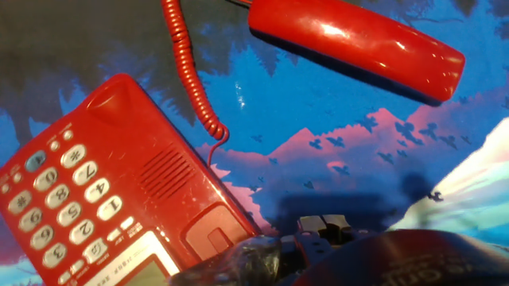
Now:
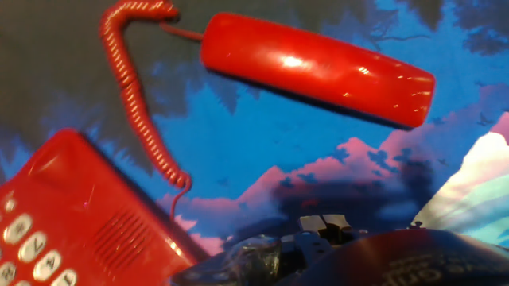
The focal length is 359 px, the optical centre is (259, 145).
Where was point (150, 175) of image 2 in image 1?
[192, 125]
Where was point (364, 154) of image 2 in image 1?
[391, 125]
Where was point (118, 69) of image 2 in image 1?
[173, 24]
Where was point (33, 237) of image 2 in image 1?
[86, 164]
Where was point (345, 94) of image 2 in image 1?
[380, 64]
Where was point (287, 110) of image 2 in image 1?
[322, 77]
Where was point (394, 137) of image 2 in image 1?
[421, 112]
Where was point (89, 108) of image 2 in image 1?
[143, 59]
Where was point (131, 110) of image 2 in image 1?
[181, 63]
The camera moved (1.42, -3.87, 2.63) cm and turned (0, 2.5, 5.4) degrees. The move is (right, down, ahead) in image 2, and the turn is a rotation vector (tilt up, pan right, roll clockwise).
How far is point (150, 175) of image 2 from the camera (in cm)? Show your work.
Match in image 1: (192, 125)
Lens distortion: small
With the camera's turn undone = (192, 125) rotated by (0, -2.5, -5.4) degrees = (174, 132)
Shift in y = 132 - 175 = -43 px
Pixels from centre = 132 - 145 = -13 px
Depth = (focal length * move down - pixels from centre * move ahead) / shift = (359 * (-3.87) - (-13) * 2.63) / (-43) = (-1389.33 - (-34.19)) / (-43) = -1355.14 / (-43) = 31.5 cm
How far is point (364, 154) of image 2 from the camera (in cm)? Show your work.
Match in image 1: (391, 125)
Lens distortion: small
With the camera's turn undone = (391, 125) rotated by (0, -2.5, -5.4) degrees = (371, 114)
Shift in y = 114 - 154 = -40 px
Pixels from centre = 114 - 145 = -31 px
Depth = (focal length * move down - pixels from centre * move ahead) / shift = (359 * (-3.87) - (-31) * 2.63) / (-40) = (-1389.33 - (-81.53)) / (-40) = -1307.8 / (-40) = 32.7 cm
